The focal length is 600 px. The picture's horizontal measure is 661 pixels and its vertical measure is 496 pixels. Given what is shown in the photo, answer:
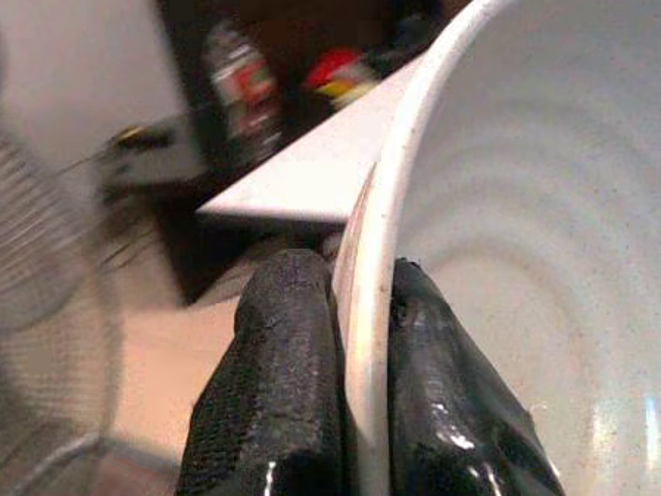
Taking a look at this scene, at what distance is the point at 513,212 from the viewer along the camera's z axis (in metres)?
0.143

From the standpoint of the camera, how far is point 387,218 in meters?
0.070

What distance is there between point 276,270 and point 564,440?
0.105 m

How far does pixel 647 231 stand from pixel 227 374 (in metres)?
0.126

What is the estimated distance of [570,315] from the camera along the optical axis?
153mm

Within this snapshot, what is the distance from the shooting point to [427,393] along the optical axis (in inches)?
2.43

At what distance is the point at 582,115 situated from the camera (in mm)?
138

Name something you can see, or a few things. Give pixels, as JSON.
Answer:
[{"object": "dark cabinet", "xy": [274, 58]}]

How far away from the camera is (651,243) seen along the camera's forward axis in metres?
0.154

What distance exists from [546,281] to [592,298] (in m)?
0.014

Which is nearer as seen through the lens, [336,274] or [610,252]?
[336,274]

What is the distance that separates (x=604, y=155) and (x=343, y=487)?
114 millimetres

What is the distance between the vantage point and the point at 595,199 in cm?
14.9

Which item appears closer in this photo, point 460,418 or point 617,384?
point 460,418

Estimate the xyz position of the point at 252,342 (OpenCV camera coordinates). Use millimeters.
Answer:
(-9, 11, 68)

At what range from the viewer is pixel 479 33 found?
0.089 m

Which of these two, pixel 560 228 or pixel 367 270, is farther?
pixel 560 228

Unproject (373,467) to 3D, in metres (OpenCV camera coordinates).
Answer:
(0.004, 0.023, 0.064)
